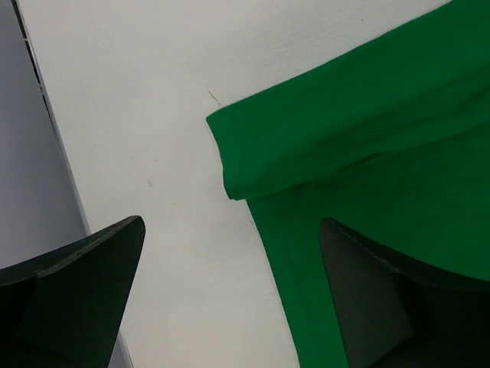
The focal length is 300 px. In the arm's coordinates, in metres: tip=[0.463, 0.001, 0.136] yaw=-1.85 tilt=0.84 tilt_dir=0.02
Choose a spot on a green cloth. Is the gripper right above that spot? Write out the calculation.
Green cloth: pixel (373, 141)
Going straight down, the gripper lands at: (278, 197)
Error right in the image ≈ 0.073 m
Error up in the image ≈ 0.046 m
Image right, in the arm's axes = (cos(yaw), sin(yaw)) = (cos(-1.85), sin(-1.85)) = (-0.276, -0.961)
Image up, in the arm's axes = (-sin(yaw), cos(yaw)) = (0.961, -0.276)
Move = error right × image right + error up × image up = 0.073 × (-0.276, -0.961) + 0.046 × (0.961, -0.276) = (0.024, -0.083) m
Goal = tip + move = (0.463, 0.001) + (0.024, -0.083) = (0.487, -0.082) m
Length of the move = √(0.024² + (-0.083)²) = 0.086 m
Lined up (within 0.02 m)? 0.086 ≥ 0.02, so no
